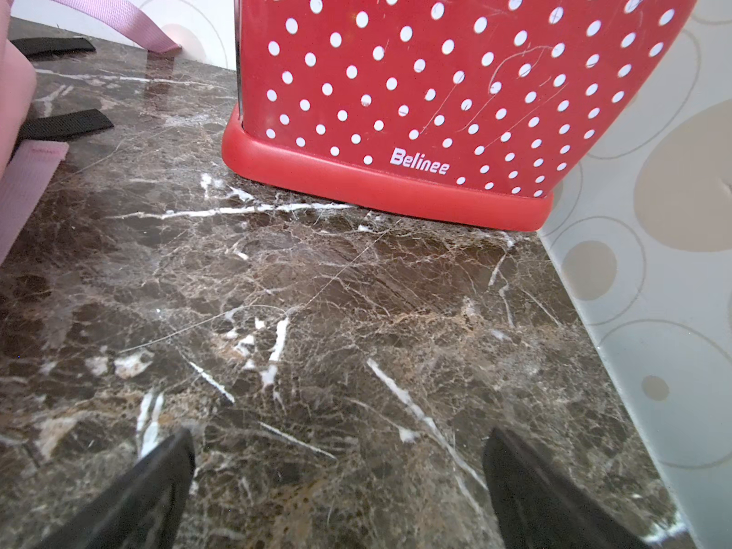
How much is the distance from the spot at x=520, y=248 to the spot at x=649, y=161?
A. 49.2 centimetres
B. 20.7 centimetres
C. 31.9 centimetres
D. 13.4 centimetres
D
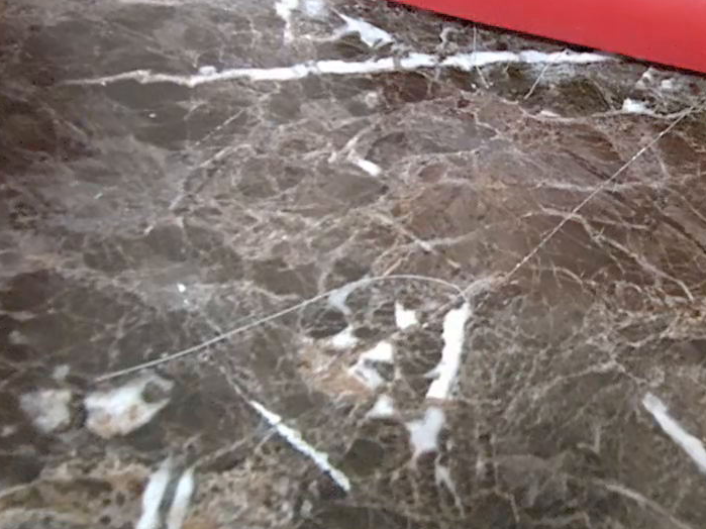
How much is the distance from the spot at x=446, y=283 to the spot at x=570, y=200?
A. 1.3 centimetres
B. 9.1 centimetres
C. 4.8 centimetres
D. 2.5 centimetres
C
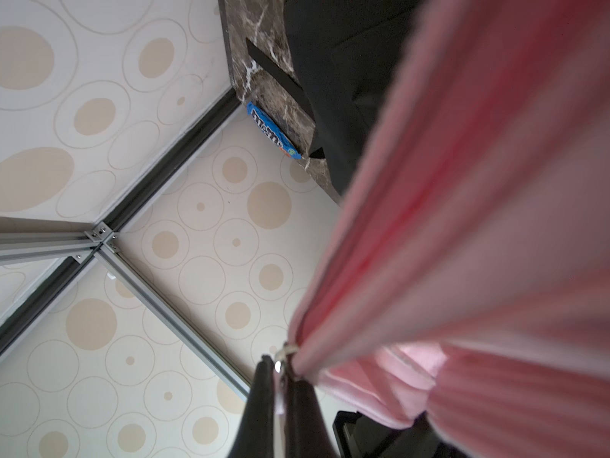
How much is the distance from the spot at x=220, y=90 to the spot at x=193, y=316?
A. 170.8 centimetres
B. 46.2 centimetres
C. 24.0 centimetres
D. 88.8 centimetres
B
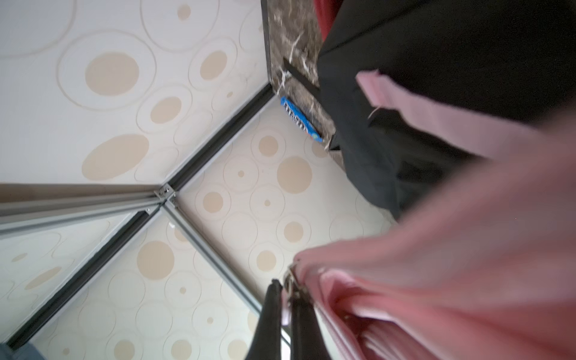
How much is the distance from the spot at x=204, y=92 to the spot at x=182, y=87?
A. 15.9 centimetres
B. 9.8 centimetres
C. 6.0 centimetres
C
